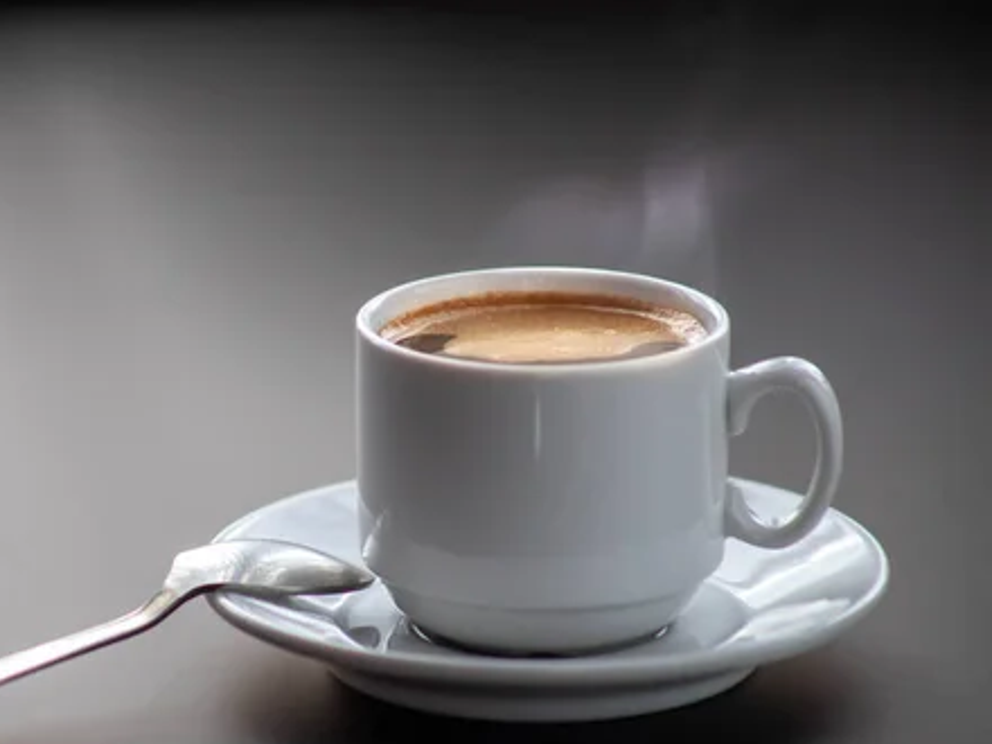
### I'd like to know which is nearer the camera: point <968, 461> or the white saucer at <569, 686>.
the white saucer at <569, 686>

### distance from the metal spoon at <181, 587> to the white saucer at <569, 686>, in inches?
3.1 inches

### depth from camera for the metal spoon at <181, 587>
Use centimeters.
64.1 centimeters

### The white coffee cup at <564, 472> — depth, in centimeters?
61.3 centimeters

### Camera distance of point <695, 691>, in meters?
0.622 meters

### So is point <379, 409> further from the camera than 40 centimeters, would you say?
yes

